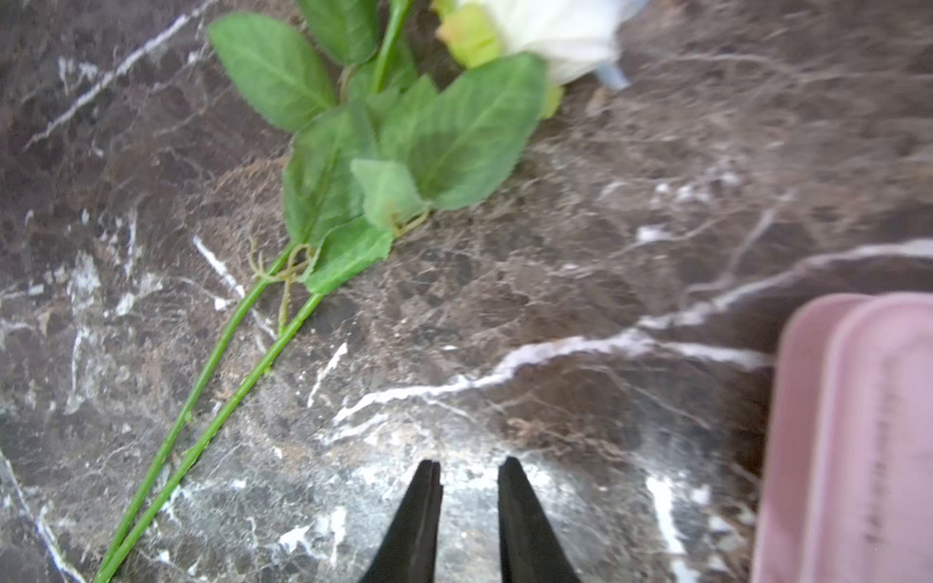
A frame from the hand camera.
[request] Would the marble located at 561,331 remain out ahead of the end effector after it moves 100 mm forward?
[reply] No
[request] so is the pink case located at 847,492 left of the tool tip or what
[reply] No
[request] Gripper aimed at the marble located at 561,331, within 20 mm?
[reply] No
